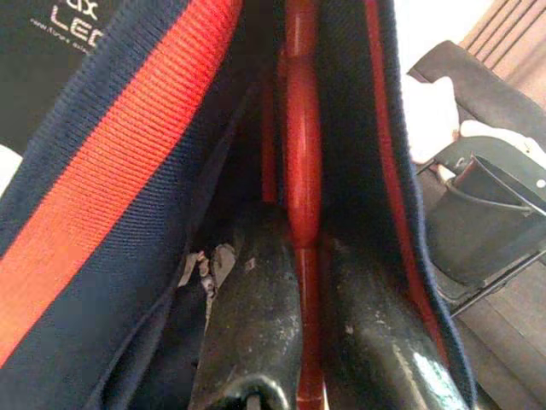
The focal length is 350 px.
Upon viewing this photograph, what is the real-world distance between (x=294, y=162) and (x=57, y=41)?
2.339ft

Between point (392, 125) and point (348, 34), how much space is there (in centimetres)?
2.1

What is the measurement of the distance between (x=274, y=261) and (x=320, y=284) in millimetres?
13

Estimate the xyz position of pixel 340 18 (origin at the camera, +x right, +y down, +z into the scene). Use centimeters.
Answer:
(1.3, -3.8, 6.8)

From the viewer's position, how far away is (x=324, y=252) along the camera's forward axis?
0.073m

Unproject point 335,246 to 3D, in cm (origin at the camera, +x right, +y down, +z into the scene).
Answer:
(1.2, 0.8, 7.1)

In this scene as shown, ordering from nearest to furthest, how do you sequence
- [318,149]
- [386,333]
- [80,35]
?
[386,333]
[318,149]
[80,35]

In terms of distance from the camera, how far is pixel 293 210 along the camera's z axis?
0.077 metres

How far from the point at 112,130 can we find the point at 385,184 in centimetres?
5.7

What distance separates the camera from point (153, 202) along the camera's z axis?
0.081m

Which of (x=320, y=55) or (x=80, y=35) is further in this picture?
(x=80, y=35)

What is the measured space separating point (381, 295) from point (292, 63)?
52 millimetres

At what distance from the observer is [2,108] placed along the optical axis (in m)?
0.702

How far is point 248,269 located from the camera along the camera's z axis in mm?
65

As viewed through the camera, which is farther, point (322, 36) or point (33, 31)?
point (33, 31)

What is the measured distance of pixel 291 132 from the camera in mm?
76

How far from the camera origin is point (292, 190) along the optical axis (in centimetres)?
7.6

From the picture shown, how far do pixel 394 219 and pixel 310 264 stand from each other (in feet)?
0.065

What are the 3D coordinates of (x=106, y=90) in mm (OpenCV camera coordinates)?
(-32, -22, 66)

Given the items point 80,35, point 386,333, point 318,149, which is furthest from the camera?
point 80,35

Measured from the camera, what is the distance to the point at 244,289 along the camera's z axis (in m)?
0.061

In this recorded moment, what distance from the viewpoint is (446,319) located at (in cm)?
6.6
